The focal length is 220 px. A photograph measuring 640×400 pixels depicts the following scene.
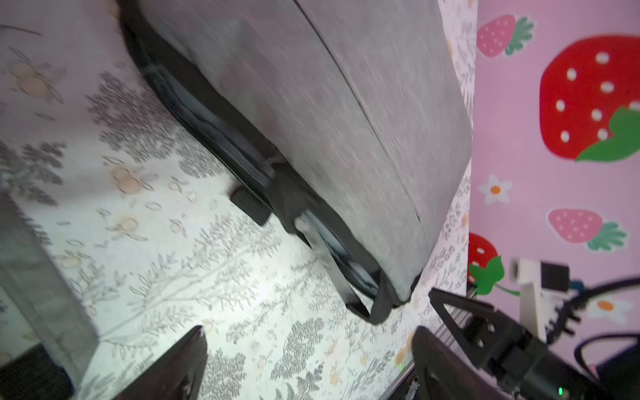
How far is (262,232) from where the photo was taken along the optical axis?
0.20 metres

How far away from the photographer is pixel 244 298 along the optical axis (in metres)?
0.20

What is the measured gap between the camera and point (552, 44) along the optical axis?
38.4cm

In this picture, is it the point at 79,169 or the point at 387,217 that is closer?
the point at 79,169

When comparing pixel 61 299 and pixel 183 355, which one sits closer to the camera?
pixel 183 355

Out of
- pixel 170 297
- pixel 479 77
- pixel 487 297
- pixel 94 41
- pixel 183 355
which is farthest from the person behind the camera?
pixel 487 297

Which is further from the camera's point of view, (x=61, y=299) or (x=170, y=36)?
(x=61, y=299)

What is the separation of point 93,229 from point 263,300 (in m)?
0.13

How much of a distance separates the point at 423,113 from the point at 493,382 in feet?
1.31

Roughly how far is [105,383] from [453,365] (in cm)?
20.8

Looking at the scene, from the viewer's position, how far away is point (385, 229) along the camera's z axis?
0.19 m

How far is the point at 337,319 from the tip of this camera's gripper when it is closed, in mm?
200

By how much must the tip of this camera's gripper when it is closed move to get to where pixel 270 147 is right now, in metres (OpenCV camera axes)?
(-0.027, -0.080, 0.035)

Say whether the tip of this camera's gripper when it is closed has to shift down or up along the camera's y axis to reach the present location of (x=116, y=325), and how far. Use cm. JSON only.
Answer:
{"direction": "down", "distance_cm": 2.6}

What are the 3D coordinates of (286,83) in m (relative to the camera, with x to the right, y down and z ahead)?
(-0.016, -0.060, 0.122)

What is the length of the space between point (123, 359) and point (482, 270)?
684 millimetres

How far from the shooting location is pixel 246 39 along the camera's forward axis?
0.11 metres

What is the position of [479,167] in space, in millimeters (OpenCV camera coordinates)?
(367, -72, 502)

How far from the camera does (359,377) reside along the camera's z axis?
1.041 feet

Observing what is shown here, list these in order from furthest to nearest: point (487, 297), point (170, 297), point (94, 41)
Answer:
point (487, 297) > point (170, 297) > point (94, 41)

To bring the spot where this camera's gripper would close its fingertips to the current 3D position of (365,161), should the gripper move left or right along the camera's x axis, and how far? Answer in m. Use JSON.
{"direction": "right", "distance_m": 0.036}

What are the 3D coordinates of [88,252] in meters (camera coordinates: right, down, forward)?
(-0.138, 0.028, 0.135)

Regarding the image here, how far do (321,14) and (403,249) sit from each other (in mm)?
187

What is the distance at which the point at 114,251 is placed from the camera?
0.464 feet

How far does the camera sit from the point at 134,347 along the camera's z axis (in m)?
0.15

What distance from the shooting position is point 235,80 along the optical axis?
11.5 cm

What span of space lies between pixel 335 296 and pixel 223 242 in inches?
5.91
